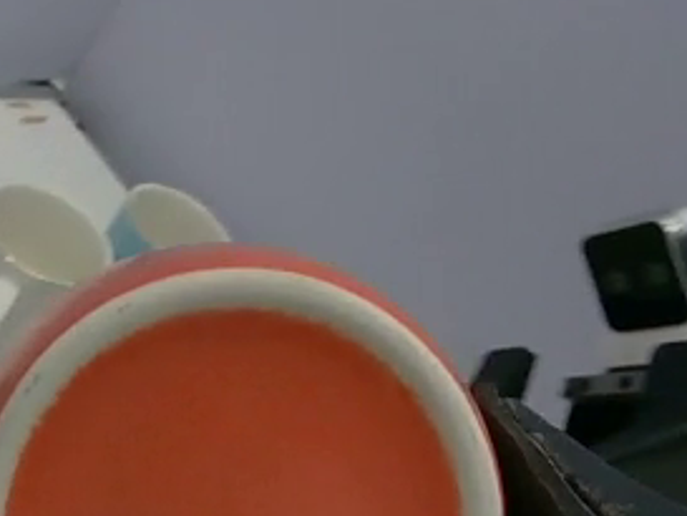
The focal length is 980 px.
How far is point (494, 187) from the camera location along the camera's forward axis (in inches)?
29.48

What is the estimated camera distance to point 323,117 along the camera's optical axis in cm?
81.4

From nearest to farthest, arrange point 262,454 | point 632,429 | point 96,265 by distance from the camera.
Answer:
1. point 262,454
2. point 632,429
3. point 96,265

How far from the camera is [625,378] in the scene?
1.139 feet

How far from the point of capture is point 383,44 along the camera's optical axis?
0.78m

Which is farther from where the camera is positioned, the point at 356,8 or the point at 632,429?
the point at 356,8

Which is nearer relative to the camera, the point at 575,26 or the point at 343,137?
the point at 575,26

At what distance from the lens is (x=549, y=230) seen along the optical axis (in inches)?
28.78

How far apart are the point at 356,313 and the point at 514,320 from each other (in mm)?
655

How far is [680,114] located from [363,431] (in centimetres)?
62.3

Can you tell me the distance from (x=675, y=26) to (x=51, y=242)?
432 millimetres

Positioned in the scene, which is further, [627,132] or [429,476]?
[627,132]

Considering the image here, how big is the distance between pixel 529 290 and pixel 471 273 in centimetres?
4.7

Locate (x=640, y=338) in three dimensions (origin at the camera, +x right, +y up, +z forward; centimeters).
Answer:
(11.1, -3.1, 37.5)

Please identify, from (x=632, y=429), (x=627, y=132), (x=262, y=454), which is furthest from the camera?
(x=627, y=132)

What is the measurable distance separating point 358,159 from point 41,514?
0.71 metres

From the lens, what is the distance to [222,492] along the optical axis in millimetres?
105

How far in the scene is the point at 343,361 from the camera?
0.358ft

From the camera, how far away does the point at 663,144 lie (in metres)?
0.69

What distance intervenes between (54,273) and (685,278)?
0.37 metres

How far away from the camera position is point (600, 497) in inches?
4.14

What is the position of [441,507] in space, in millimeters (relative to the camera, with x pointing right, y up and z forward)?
(11, -28, 108)

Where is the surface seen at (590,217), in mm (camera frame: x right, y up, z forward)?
(174, 28, 715)
